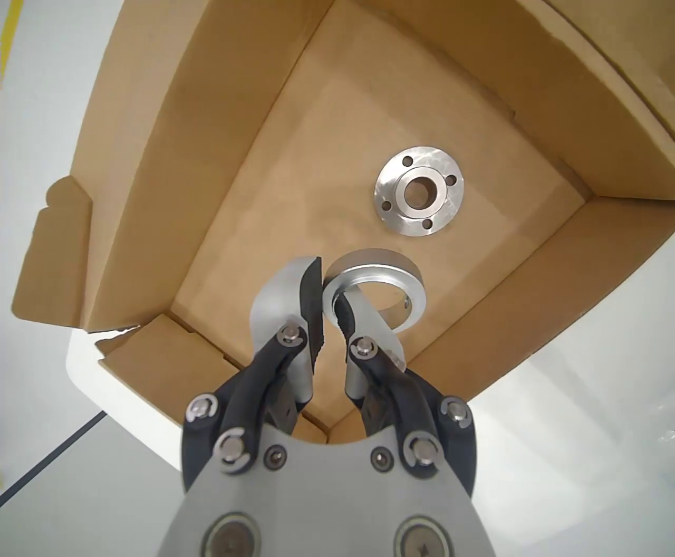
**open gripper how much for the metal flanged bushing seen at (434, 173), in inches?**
Roughly 2.2 inches

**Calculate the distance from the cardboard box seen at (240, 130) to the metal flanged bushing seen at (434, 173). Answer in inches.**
Roughly 5.0 inches

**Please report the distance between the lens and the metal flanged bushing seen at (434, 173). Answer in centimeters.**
Roughly 14.4 centimeters

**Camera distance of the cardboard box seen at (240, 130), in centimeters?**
Roughly 16.5 centimeters

